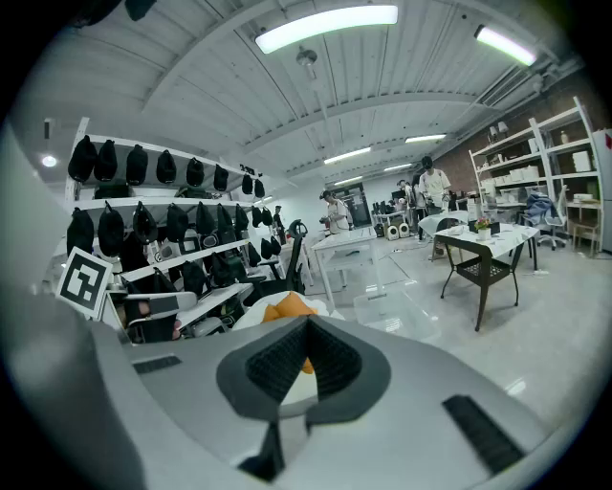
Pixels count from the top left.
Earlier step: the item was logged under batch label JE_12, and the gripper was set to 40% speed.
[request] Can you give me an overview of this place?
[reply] It is a bright indoor workspace with a white ceiling, long light fixtures and a glossy pale floor. Rows of black bag-like items hang from shelving on the left, while tables, a dark chair and white shelves stand on the right. A few people are standing in the background.
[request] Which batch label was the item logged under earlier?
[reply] JE_12
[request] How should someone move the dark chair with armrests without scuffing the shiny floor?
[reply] Lift it instead of dragging it.
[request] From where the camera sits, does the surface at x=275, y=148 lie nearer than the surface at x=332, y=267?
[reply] No
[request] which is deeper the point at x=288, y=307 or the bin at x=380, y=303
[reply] bin
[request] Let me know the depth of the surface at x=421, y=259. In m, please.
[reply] 2.12
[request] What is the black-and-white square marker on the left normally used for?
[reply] Helping cameras track position and orientation.
